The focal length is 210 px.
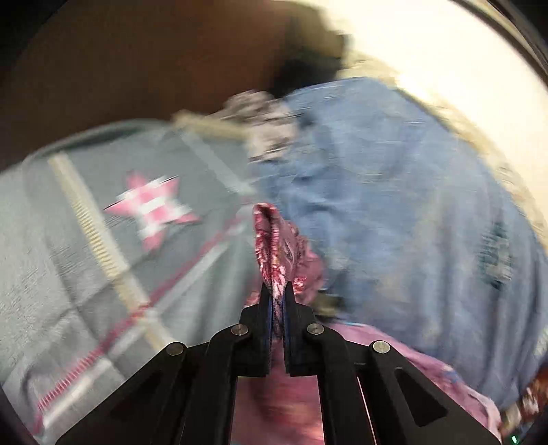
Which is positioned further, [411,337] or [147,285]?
[411,337]

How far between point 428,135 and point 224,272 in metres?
0.355

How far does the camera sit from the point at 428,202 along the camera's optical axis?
9.83 inches

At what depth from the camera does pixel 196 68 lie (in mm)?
285

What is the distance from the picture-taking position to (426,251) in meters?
0.250

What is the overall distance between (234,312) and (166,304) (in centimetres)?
8.2

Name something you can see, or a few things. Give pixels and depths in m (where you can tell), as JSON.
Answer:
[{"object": "floral garment", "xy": [271, 233]}, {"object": "pink star", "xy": [151, 209], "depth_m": 0.196}]

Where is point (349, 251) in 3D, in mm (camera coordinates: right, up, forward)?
(100, -25, 277)

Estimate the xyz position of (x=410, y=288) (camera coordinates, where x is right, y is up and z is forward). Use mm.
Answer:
(192, -78, 255)

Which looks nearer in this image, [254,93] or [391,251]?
[391,251]

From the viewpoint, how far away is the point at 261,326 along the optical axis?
7.7cm

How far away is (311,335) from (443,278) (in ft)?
0.966

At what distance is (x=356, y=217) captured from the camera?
0.902 feet

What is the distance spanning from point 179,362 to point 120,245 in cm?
15.2

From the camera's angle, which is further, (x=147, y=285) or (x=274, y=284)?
(x=147, y=285)

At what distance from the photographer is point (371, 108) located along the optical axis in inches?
10.54

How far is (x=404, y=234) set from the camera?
10.29 inches

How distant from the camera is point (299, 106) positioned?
30.3cm
